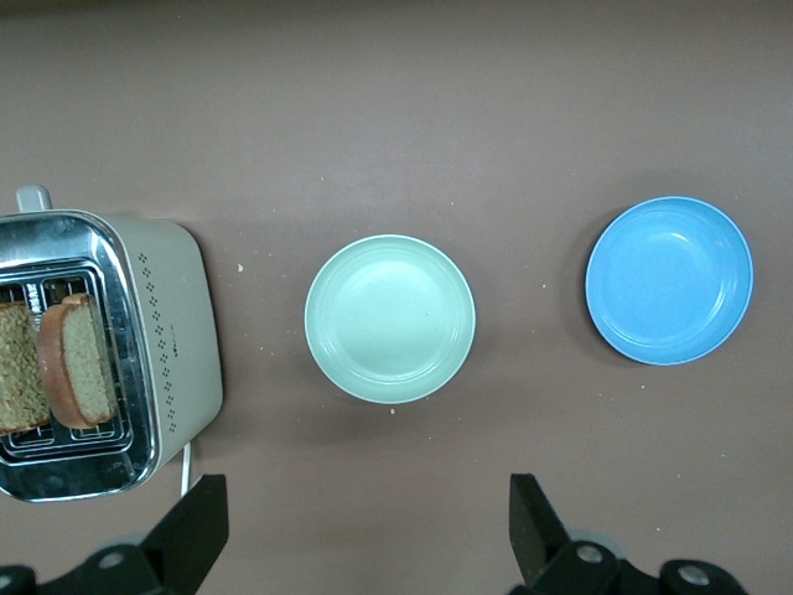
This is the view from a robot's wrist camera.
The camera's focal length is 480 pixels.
Q: Which side of the toaster do I nudge, right or left, so it ends up farther from the middle of the image?
[A] right
[B] left
A: A
Q: If this photo were rotated 90 degrees counterclockwise, would the toaster end up nearer the bottom or top?
[A] bottom
[B] top
A: A
